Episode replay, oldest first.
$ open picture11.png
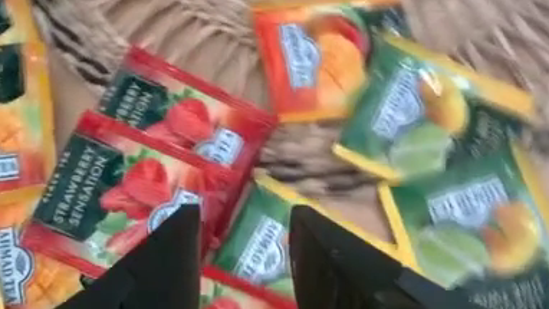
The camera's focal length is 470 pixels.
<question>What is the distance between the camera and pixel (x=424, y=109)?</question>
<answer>23.3 cm</answer>
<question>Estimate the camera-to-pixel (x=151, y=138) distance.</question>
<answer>20.6 cm</answer>
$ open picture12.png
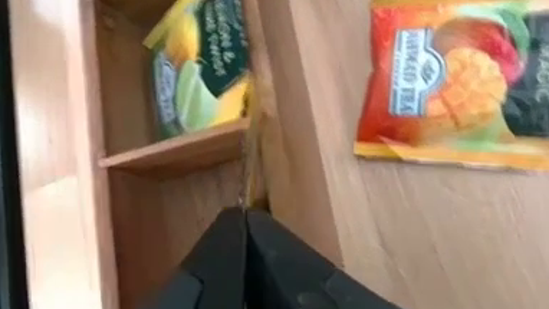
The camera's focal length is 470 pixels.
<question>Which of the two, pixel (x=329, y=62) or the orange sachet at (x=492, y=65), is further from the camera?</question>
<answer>pixel (x=329, y=62)</answer>
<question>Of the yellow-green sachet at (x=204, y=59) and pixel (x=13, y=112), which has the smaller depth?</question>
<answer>the yellow-green sachet at (x=204, y=59)</answer>
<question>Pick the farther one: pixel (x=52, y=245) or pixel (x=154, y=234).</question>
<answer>pixel (x=52, y=245)</answer>
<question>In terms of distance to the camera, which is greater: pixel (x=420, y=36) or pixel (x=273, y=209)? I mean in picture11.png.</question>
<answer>pixel (x=420, y=36)</answer>
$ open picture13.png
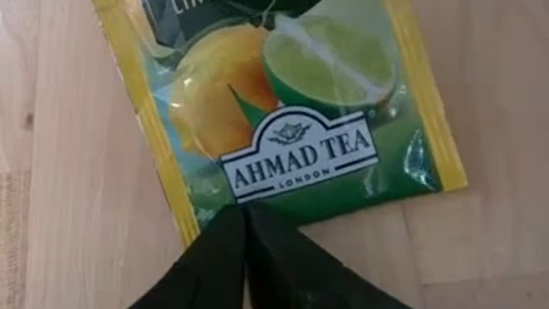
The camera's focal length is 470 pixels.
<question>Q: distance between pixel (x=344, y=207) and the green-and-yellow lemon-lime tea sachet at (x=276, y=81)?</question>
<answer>3.0 cm</answer>
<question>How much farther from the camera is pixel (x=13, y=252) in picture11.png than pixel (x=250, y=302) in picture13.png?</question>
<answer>9.1 cm</answer>
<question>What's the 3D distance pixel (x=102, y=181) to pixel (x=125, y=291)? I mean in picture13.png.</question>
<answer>2.5 cm</answer>
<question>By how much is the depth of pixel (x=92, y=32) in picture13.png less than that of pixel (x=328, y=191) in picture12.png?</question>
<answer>7.1 cm</answer>
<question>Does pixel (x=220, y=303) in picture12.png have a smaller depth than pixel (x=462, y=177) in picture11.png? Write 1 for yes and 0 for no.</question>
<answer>1</answer>
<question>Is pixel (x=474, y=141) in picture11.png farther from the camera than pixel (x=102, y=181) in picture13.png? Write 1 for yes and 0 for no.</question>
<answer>1</answer>
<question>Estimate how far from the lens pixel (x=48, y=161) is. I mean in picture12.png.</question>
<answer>24.9 cm</answer>
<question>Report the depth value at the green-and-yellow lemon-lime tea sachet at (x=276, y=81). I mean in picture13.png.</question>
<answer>10.1 cm</answer>
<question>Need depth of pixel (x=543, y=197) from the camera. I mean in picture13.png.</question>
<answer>9.3 cm</answer>
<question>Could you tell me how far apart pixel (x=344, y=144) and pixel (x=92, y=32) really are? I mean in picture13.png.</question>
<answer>7.2 cm</answer>
